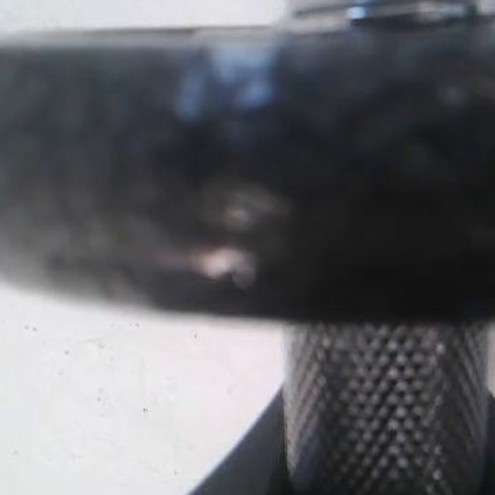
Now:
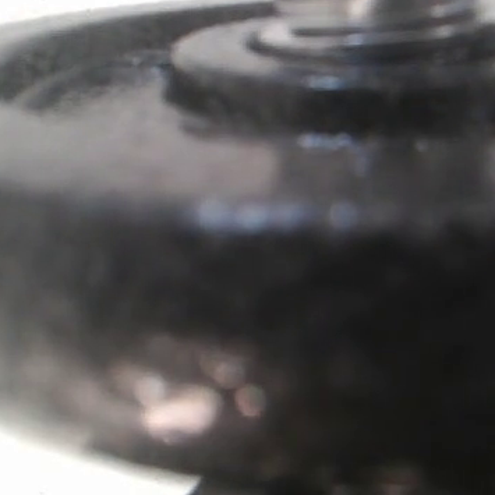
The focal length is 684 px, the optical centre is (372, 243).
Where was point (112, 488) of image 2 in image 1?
out of view
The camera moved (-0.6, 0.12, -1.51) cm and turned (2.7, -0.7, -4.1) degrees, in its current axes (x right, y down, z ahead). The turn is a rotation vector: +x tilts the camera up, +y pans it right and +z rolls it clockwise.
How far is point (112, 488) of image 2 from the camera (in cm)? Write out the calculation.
Same point in image 1: out of view, so can't triangulate
Depth by eye: about 19.3 cm
